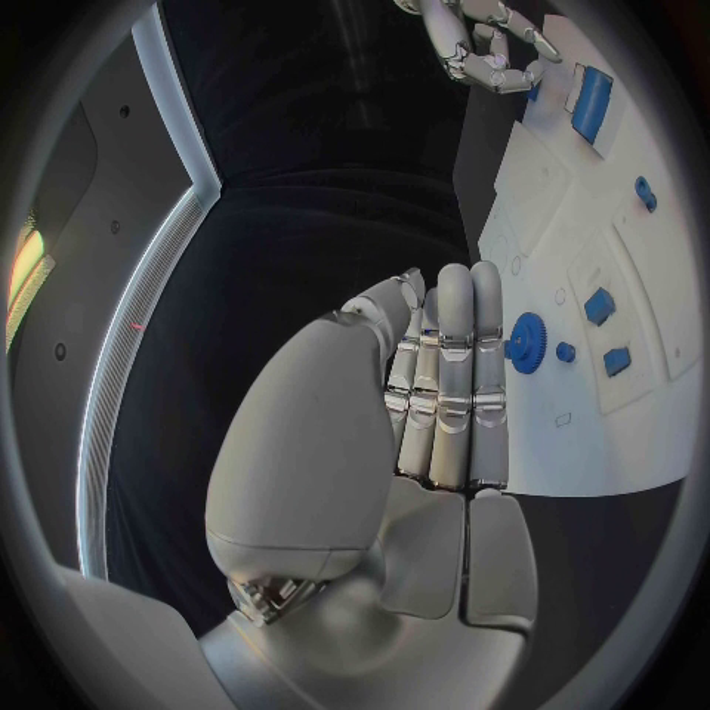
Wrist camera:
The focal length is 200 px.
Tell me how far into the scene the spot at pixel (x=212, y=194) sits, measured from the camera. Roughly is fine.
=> 1.15 metres
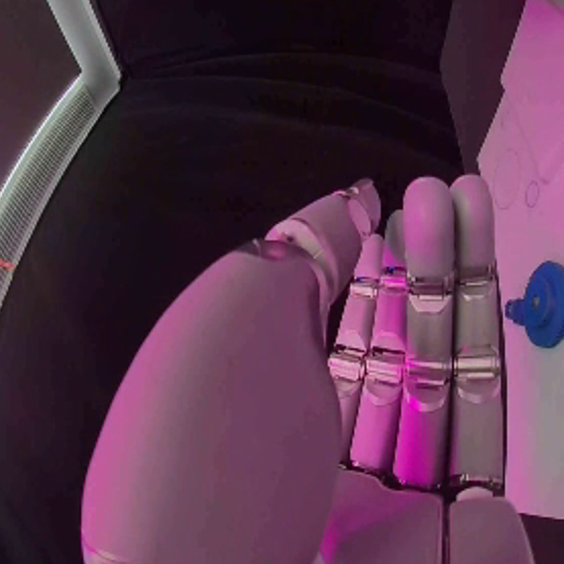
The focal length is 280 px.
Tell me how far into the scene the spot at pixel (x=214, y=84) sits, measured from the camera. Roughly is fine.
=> 1.08 metres
